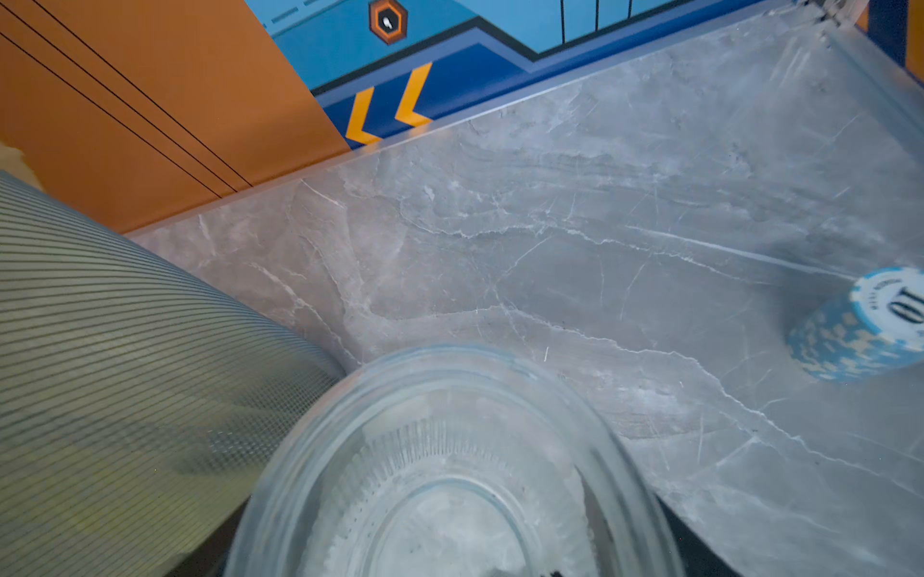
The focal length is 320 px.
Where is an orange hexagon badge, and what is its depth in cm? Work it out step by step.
Position in the image: (396, 27)
Opposite edges: (369, 22), (407, 22)
Size in pixels = 407 - 369 = 38 px
Actual size ≈ 4.3 cm
Depth = focal length * actual size / size in pixels = 320 * 4.3 / 38 = 36.2 cm
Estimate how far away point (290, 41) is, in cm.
37.9
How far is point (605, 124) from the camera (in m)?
0.339
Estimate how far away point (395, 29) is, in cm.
37.5
